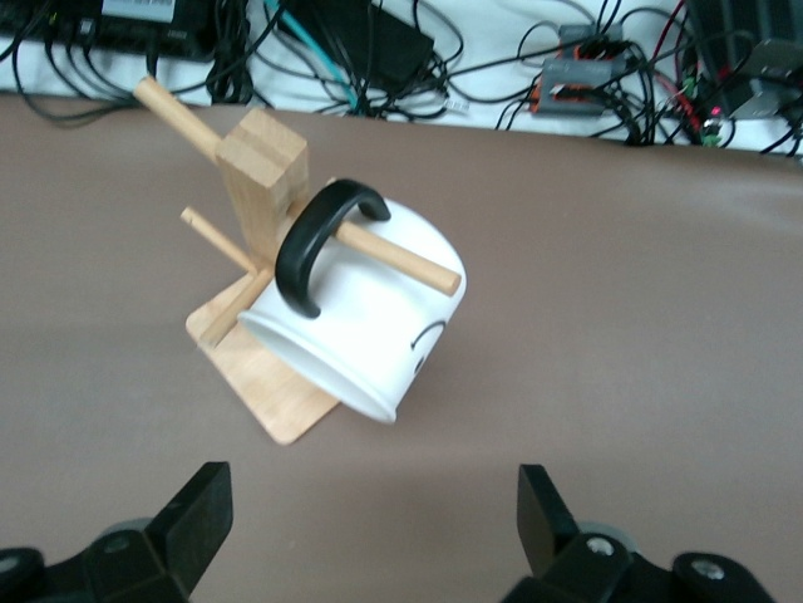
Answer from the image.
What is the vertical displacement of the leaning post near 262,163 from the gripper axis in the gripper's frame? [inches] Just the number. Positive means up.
4.5
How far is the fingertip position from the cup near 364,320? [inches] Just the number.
3.2
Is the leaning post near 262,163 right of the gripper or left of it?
left
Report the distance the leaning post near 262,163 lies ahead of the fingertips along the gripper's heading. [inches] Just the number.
1.0
